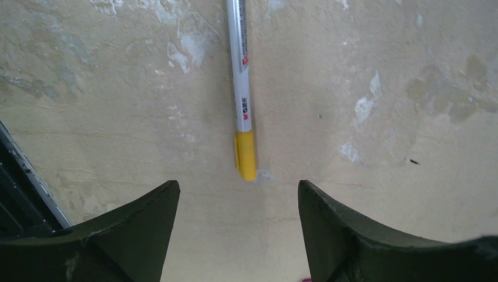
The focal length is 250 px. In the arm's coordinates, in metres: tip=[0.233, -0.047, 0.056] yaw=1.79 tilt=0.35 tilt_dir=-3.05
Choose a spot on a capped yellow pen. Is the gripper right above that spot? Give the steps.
Capped yellow pen: at (242, 88)
Going straight down, the gripper lands at: (239, 151)
Offset right in the image ≈ 0.003 m
Offset up in the image ≈ 0.046 m
Image right, in the arm's axes = (cos(yaw), sin(yaw)) = (cos(1.79), sin(1.79)) = (-0.217, 0.976)
Image up, in the arm's axes = (-sin(yaw), cos(yaw)) = (-0.976, -0.217)
Move = offset right * image right + offset up * image up = 0.003 * (-0.217, 0.976) + 0.046 * (-0.976, -0.217) = (-0.046, -0.007) m
Goal = tip + move = (0.233, -0.047) + (-0.046, -0.007) = (0.187, -0.054) m
Distance to move = sqrt((-0.046)^2 + (-0.007)^2) = 0.047 m
Lined up (within 0.02 m)? 0.047 >= 0.02, so no
